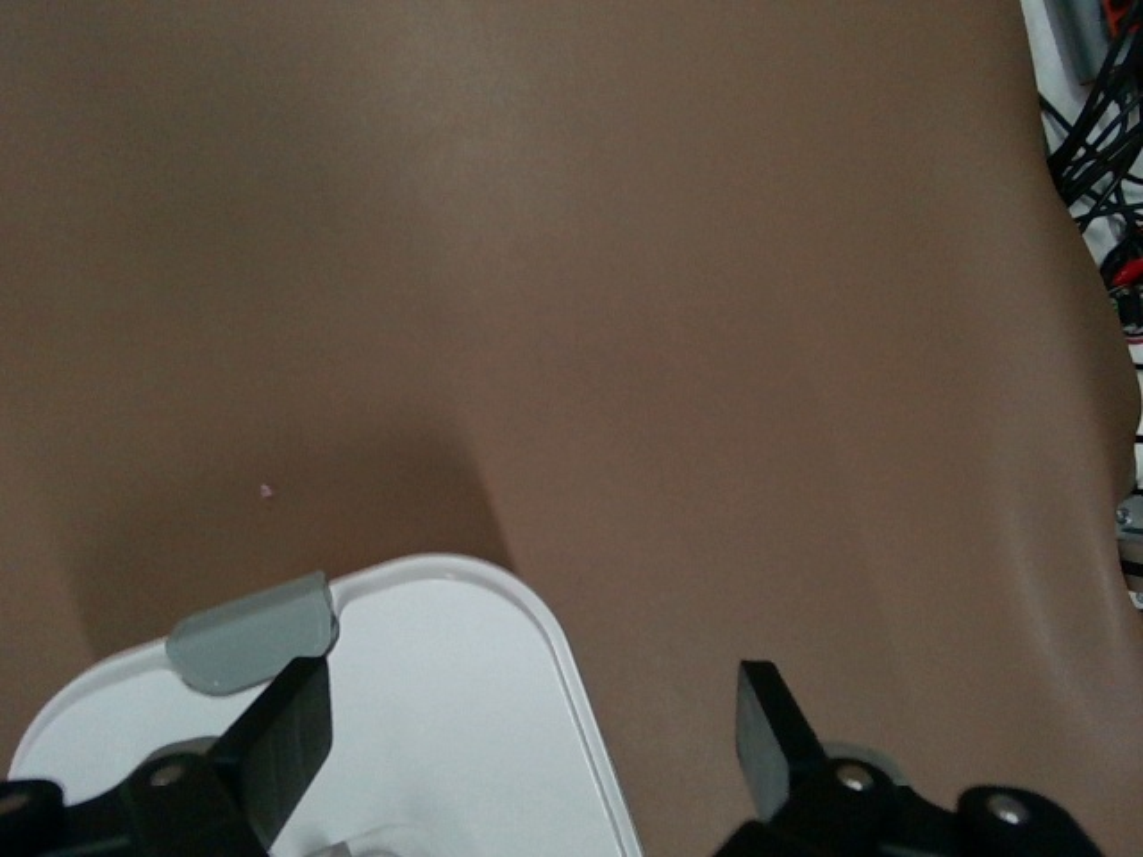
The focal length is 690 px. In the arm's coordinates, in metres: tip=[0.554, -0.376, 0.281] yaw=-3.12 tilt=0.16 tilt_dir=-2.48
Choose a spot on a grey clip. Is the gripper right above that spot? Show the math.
Grey clip: at (256, 629)
Where the gripper would land: (513, 583)
Offset right in the picture: about -0.103 m
Offset up in the picture: about -0.012 m
Picture right, in the arm's axes = (cos(yaw), sin(yaw)) = (cos(-3.12), sin(-3.12)) = (-1.000, -0.022)
Picture up, in the arm's axes = (-sin(yaw), cos(yaw)) = (0.022, -1.000)
Move = offset right * picture right + offset up * picture up = -0.103 * (-1.000, -0.022) + (-0.012) * (0.022, -1.000) = (0.103, 0.014) m
Target = tip + move = (0.554, -0.376) + (0.103, 0.014) = (0.657, -0.362) m
Length of the move = sqrt(0.103^2 + 0.014^2) = 0.104 m
Lined up (within 0.02 m)? 0.104 >= 0.02, so no
